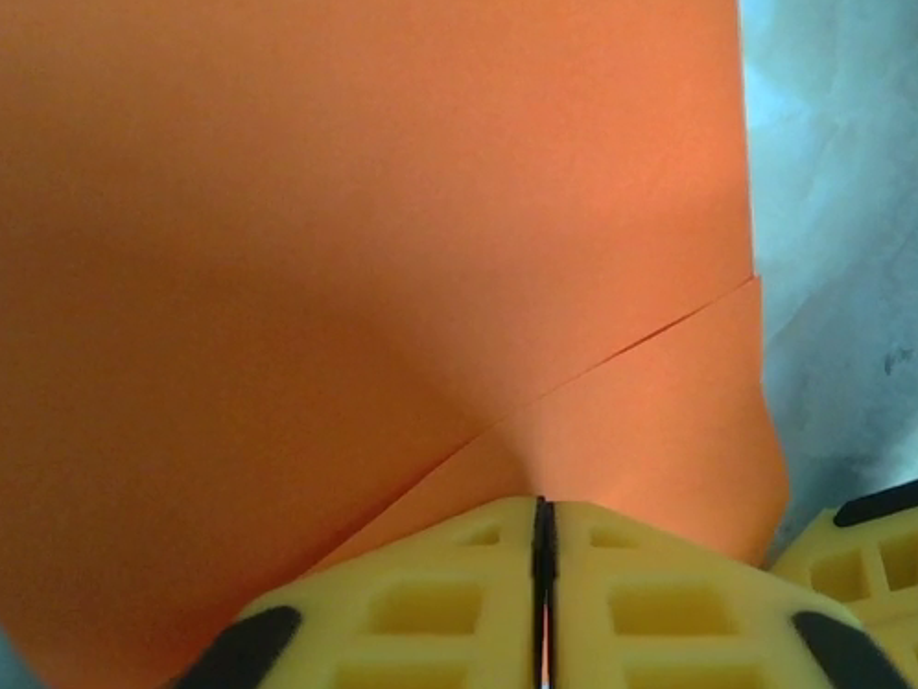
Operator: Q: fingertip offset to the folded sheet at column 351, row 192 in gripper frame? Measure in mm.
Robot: To land the fingertips on the folded sheet at column 351, row 192, translate the gripper 19 mm left, 48 mm up and 4 mm back.
